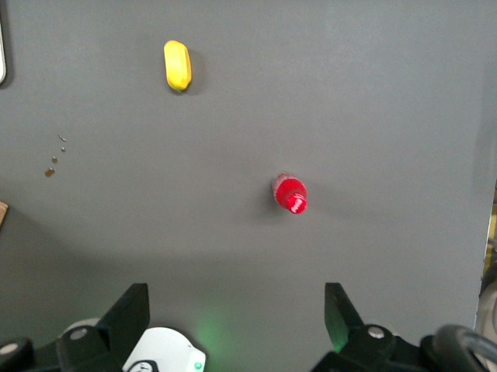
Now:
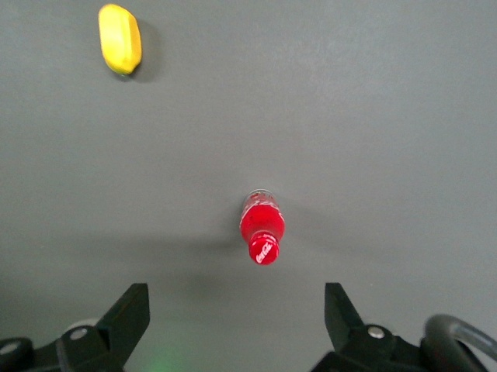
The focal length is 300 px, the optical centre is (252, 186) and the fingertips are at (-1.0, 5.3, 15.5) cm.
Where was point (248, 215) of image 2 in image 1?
[281, 185]
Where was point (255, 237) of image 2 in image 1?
[289, 196]
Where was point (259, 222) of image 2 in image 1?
[290, 188]
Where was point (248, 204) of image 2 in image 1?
[278, 180]
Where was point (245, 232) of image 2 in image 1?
[279, 196]
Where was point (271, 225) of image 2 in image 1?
[299, 189]
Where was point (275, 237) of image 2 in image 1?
[303, 195]
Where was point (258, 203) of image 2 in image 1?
[286, 178]
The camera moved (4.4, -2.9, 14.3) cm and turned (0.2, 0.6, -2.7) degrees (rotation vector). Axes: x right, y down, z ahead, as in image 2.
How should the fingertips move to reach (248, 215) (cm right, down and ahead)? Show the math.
Match in image 1: (281, 185)
Lens distortion: small
Without the rotation = (281, 185) rotated by (-0.2, -0.6, 2.7) degrees = (278, 187)
Shift in x = 278 - 248 = 30 px
Pixels from centre = 278 - 252 = 26 px
Depth = (focal length · move right - pixels from centre · move ahead) / shift = (300 · 4.4 - 26 · 14.3) / 30 = (1320 - 371.8) / 30 = 948.2 / 30 = 31.6 cm
Right of the camera = (x - centre x) · depth / focal length = (248 - 252) · 31.6 / 300 = -0.4 cm
Down from the camera = (y - centre y) · depth / focal length = (215 - 186) · 31.6 / 300 = 3.1 cm
Offset = (right, down, depth) - fingertips = (-0.4, 3.1, 31.6) - (-1.0, 5.3, 15.5) = (0.6, -2.2, 16.1) cm
Would closing now pinch that exact spot? no
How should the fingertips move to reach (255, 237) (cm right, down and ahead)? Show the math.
Match in image 1: (289, 196)
Lens distortion: small
Without the rotation = (289, 196) rotated by (-0.2, -0.6, 2.7) degrees = (285, 199)
Shift in y = 199 - 237 = -38 px
Pixels from centre = 199 - 186 = 13 px
Depth = (focal length · move down - pixels from centre · move ahead) / shift = (300 · (-2.9) - 13 · 14.3) / (-38) = (-870 - 185.9) / (-38) = -1055.9 / (-38) = 27.8 cm
Right of the camera = (x - centre x) · depth / focal length = (255 - 252) · 27.8 / 300 = 0.3 cm
Down from the camera = (y - centre y) · depth / focal length = (237 - 186) · 27.8 / 300 = 4.7 cm
Offset = (right, down, depth) - fingertips = (0.3, 4.7, 27.8) - (-1.0, 5.3, 15.5) = (1.3, -0.6, 12.3) cm
Would closing now pinch that exact spot? no
